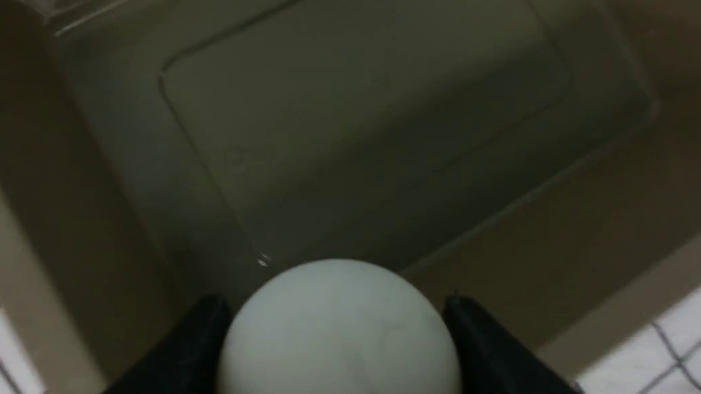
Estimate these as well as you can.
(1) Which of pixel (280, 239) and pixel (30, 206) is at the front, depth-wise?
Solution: pixel (30, 206)
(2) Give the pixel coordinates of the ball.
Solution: (339, 344)
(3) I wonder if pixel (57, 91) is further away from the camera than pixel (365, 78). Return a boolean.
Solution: False
